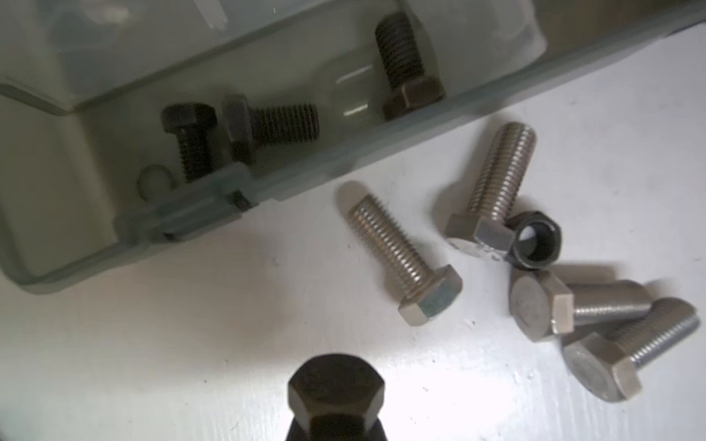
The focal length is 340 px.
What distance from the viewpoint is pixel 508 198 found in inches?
5.09

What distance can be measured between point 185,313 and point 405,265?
9.3cm

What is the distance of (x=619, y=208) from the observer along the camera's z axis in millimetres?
150

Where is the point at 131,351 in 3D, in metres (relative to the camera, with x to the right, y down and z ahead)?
(-0.093, 0.052, 0.133)

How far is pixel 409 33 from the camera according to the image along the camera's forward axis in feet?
0.42

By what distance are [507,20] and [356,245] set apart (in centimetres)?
8.5

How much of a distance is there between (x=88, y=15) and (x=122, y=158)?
0.05 metres

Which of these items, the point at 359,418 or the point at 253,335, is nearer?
the point at 359,418

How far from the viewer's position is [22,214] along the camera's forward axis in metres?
0.10

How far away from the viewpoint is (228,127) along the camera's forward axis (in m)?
0.12

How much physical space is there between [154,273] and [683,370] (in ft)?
0.77

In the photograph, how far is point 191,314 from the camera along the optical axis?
13.5 centimetres

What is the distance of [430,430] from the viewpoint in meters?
0.14

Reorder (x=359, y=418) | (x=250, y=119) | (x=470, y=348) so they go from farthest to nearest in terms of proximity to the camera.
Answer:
(x=470, y=348) → (x=250, y=119) → (x=359, y=418)

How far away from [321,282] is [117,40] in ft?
0.35

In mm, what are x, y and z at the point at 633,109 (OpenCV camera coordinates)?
(118, -43, 151)

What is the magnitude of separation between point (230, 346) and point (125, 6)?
11.7 centimetres

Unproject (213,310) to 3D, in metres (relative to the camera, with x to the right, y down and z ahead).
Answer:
(-0.059, 0.036, 0.136)

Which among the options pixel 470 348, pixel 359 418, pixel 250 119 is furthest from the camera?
pixel 470 348

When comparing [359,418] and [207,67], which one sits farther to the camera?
[207,67]

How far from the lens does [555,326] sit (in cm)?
12.3

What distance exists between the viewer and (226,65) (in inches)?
5.40
